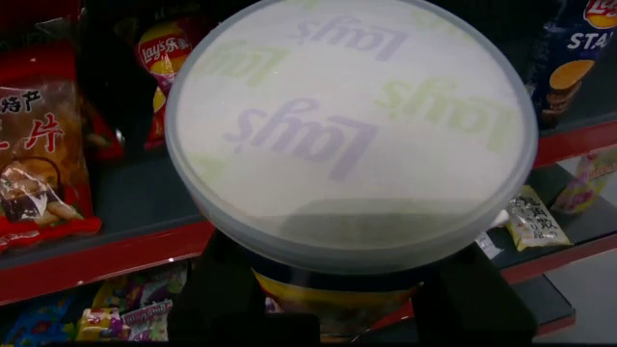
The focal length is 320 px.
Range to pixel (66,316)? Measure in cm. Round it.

Around 70 centimeters

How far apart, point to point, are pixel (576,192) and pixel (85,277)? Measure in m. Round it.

Around 1.03 meters

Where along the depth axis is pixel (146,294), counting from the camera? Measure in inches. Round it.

Around 29 inches

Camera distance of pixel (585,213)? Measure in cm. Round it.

Around 83 centimeters

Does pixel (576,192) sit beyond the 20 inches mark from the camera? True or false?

True

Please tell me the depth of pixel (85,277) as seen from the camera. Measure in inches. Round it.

Around 13 inches

